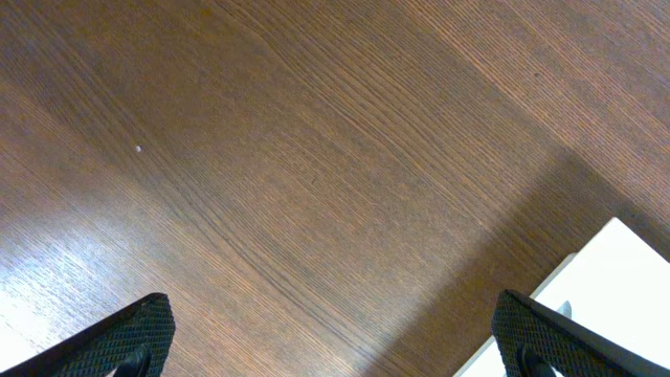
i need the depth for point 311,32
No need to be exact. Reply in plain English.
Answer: The camera depth at point 311,32 is 30 cm.
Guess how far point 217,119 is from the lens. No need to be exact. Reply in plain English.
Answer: From where the picture was taken, point 217,119 is about 31 cm away.
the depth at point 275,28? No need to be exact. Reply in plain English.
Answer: In this image, the depth of point 275,28 is roughly 30 cm.
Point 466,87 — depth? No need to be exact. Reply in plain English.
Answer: The camera sees point 466,87 at a depth of 30 cm.
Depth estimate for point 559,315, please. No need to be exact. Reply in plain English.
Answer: Looking through the camera, point 559,315 is about 8 cm away.
